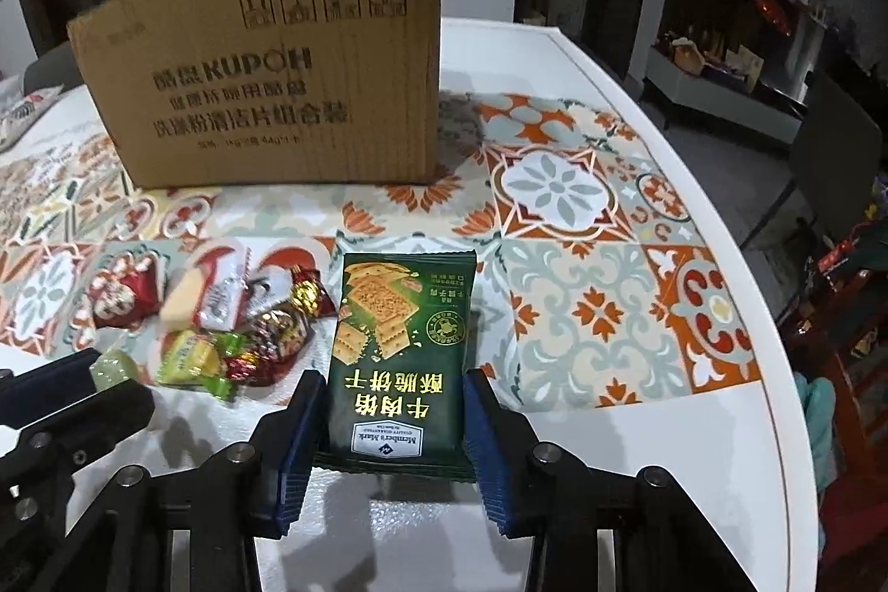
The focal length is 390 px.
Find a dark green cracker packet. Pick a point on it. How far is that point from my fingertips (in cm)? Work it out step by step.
Where the fingertips would meet: at (395, 381), depth: about 12.9 cm
Dark green cracker packet: at (400, 345), depth: about 12.0 cm
Forward = object depth - fingertip depth = 12.0 - 12.9 = -0.9 cm
Right of the fingertips: about 0.1 cm
Down from the fingertips: about -1.4 cm
Straight-line distance = sqrt(forward^2 + right^2 + down^2) = sqrt((-0.9)^2 + 0.1^2 + (-1.4)^2) = 1.7 cm
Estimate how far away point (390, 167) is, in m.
0.225
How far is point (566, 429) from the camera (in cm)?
14.1
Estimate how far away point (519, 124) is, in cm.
28.6
